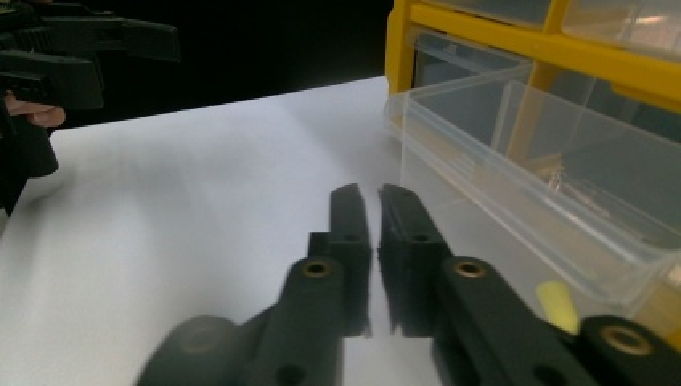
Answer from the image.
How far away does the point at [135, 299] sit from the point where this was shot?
approximately 19.5 centimetres
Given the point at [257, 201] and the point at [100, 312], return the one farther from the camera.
the point at [257, 201]
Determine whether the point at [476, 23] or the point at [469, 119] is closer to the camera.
the point at [469, 119]
